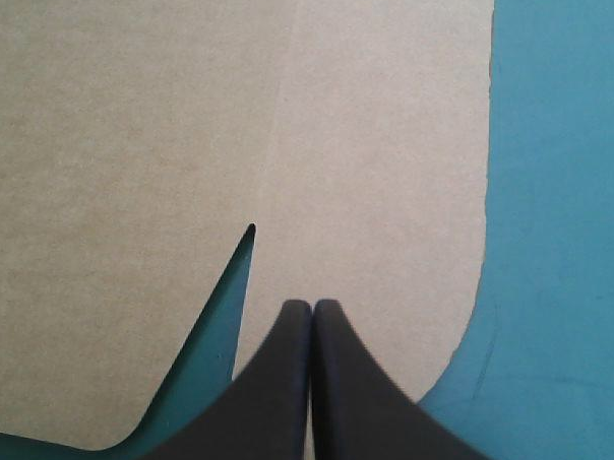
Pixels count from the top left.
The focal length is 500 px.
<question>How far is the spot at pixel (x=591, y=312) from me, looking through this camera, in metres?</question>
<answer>Roughly 0.197 m.</answer>
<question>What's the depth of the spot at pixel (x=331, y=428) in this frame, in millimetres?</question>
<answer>About 73 mm.</answer>
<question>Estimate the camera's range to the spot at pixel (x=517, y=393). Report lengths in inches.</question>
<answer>That's 7.4 in.</answer>
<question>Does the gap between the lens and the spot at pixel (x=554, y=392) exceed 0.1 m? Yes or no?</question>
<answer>yes</answer>
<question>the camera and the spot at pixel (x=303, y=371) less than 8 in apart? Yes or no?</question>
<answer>yes</answer>
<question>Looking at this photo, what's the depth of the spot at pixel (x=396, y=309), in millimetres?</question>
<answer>194 mm from the camera.</answer>
